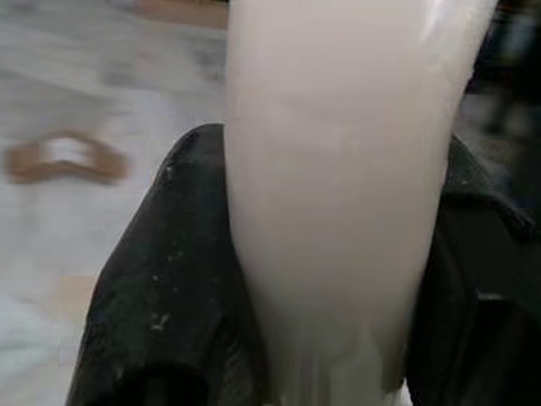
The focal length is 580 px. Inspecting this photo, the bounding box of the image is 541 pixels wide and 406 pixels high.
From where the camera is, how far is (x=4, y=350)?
2.932 feet

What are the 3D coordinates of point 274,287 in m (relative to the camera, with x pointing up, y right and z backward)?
(-0.009, 0.000, -0.062)

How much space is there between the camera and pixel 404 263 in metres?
0.062

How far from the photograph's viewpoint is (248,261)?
6.1 centimetres

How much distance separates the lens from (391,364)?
70mm

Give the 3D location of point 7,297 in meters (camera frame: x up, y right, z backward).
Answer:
(-0.159, -0.442, -0.963)

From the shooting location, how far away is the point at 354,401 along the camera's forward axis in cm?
7.0

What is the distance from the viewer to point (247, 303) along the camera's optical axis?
62mm

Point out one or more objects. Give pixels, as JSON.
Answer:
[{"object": "dustpan handle", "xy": [370, 78]}]

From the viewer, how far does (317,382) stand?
6.8 centimetres

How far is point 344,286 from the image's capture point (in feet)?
0.199
